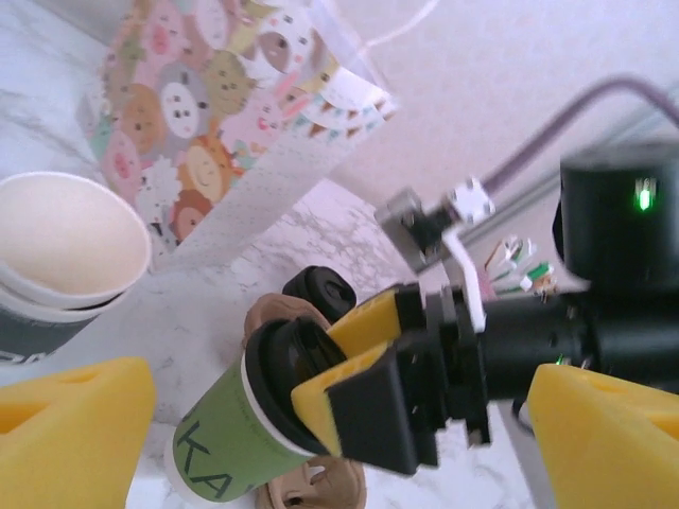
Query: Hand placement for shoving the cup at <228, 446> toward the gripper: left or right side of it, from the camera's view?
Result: left
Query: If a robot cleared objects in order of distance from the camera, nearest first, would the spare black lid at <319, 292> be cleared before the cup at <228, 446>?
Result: no
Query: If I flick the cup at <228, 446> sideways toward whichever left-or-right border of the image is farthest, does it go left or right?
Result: right
